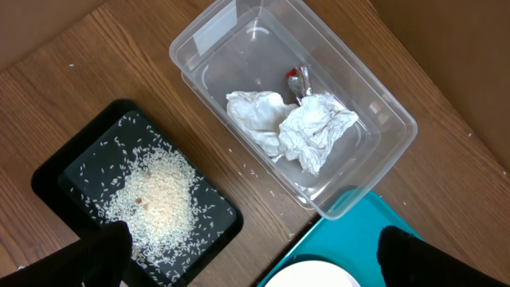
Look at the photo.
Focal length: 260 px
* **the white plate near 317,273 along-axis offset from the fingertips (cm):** 21
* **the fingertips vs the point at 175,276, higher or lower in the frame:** higher
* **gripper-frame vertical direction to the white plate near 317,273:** down
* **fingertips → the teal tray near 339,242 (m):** 0.39
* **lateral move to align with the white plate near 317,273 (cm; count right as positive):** 10
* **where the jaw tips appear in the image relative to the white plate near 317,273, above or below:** above
